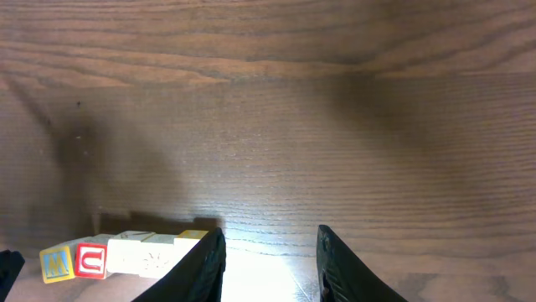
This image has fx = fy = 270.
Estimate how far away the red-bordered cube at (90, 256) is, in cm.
23.8
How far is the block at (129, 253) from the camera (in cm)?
24.4
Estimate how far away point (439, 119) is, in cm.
24.8
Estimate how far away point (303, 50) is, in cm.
26.3
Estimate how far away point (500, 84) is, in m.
0.245
